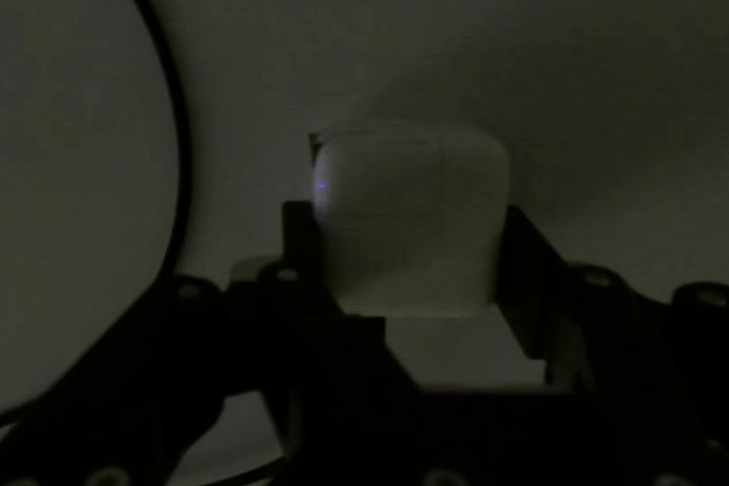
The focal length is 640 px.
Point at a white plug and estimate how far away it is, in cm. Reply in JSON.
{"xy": [414, 205], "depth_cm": 14.9}
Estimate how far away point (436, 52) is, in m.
0.175
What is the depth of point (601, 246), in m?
0.191
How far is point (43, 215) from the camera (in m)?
0.190
